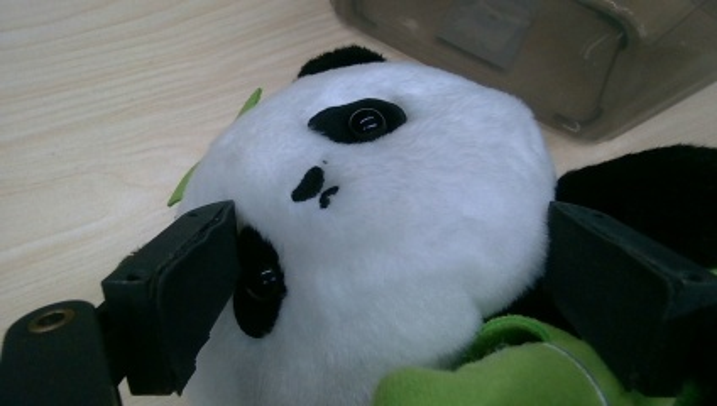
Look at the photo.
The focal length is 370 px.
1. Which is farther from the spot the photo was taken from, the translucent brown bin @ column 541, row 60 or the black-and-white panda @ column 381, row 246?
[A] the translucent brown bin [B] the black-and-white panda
[A] the translucent brown bin
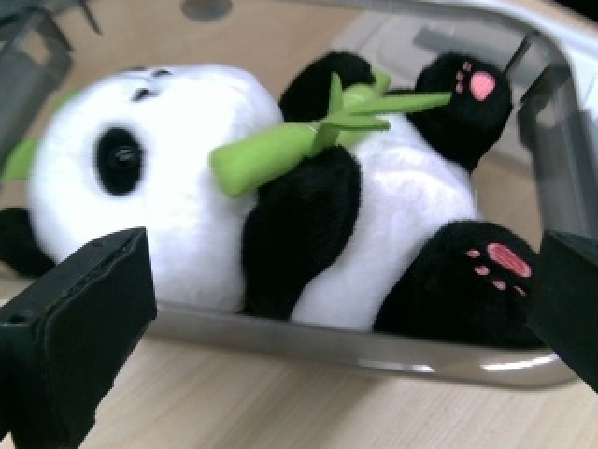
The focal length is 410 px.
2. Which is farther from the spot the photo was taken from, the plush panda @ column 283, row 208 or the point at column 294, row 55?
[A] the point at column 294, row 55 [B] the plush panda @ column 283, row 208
[A] the point at column 294, row 55
